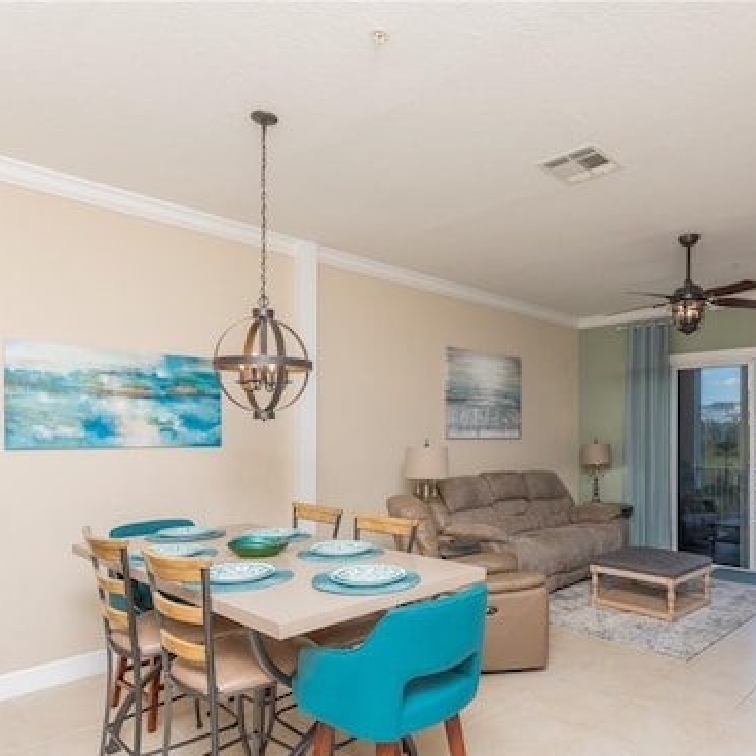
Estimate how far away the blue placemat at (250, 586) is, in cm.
206.5
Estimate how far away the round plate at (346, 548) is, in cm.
263.1
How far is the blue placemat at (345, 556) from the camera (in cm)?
255.9
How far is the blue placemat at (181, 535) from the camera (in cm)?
290.0
